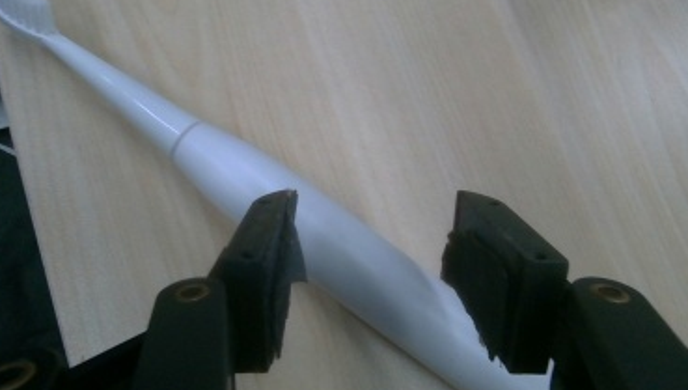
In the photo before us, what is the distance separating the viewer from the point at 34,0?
0.14 metres

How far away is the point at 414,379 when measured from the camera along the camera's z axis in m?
0.14

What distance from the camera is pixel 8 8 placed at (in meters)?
0.14

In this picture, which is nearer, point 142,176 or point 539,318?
point 539,318

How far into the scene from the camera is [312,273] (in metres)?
0.12

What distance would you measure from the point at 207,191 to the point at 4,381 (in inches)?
3.22

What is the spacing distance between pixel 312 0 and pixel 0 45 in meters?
0.11

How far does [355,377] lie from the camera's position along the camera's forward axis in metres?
0.14

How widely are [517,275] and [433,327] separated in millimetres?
58

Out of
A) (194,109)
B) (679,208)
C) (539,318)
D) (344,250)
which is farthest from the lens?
(679,208)

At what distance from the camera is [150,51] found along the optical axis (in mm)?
148

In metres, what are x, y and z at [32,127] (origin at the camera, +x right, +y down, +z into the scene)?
(-0.108, -0.023, 0.137)

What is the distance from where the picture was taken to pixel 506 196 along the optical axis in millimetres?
159

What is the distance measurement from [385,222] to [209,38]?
0.316ft

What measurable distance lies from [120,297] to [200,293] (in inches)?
3.26

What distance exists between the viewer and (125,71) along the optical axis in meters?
0.14

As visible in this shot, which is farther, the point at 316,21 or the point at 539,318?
the point at 316,21

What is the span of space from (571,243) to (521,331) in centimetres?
10.2

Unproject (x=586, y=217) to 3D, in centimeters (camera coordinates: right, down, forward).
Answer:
(9.7, 0.9, 16.2)

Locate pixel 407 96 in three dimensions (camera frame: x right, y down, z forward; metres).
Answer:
(0.025, -0.039, 0.160)

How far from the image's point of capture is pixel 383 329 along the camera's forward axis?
0.445 feet

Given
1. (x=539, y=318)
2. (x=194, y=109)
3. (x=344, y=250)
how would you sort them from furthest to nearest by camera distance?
(x=194, y=109), (x=344, y=250), (x=539, y=318)

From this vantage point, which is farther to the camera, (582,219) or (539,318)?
(582,219)
